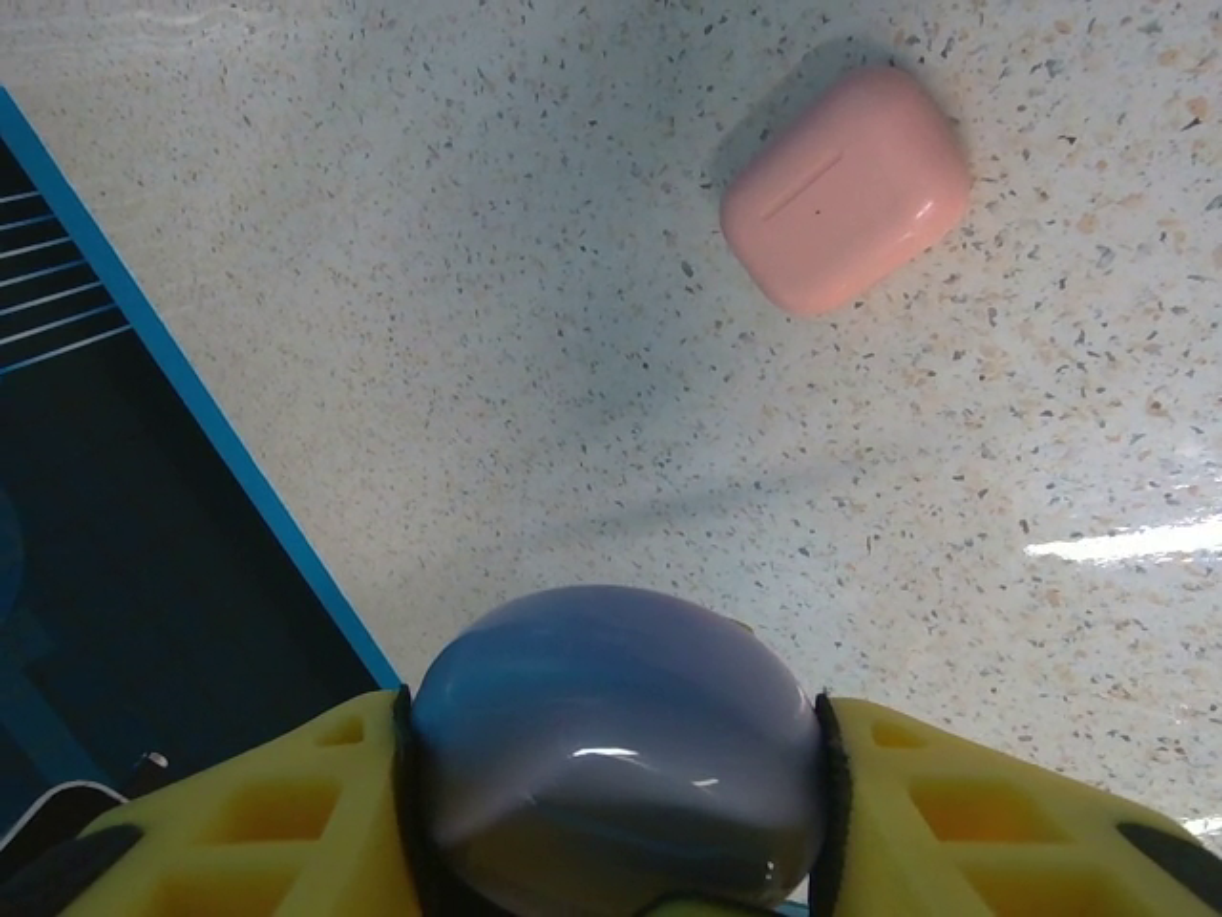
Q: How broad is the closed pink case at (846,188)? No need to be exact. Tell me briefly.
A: 0.06 metres
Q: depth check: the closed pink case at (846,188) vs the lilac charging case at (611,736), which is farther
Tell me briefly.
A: The closed pink case is further.
